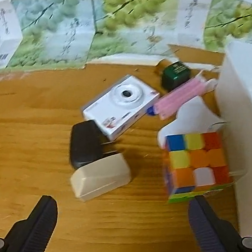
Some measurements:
The estimated width of the green box at pixel (175, 74) is 3.2 centimetres.
When the cream case at pixel (100, 178) and the green box at pixel (175, 74) are compared by distance to the camera, the closer is the cream case.
Measured from the camera, the farther of the colourful cube at pixel (197, 164) and the pink pack at pixel (181, 97) is the pink pack.
